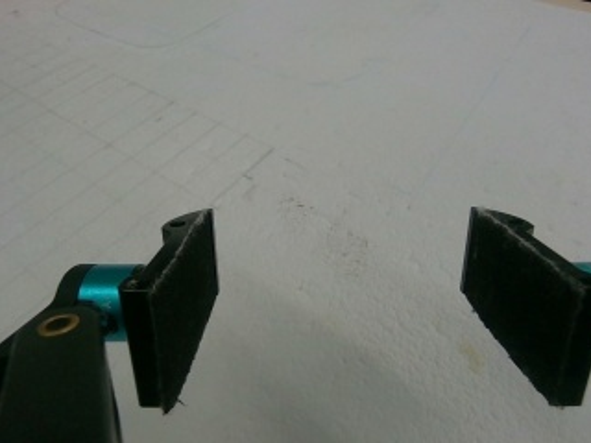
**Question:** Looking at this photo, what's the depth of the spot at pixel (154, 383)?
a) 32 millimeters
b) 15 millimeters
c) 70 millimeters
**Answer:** c

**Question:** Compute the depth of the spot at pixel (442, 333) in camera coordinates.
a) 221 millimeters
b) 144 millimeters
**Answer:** b

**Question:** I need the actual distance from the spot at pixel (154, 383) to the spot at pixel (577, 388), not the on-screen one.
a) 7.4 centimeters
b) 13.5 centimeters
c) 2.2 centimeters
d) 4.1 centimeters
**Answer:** a

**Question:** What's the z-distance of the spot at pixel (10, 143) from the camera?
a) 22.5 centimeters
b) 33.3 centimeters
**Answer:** a

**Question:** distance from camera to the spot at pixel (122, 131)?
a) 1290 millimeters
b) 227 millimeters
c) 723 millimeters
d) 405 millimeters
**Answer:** b

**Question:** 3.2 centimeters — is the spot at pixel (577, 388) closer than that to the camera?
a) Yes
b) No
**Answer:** b

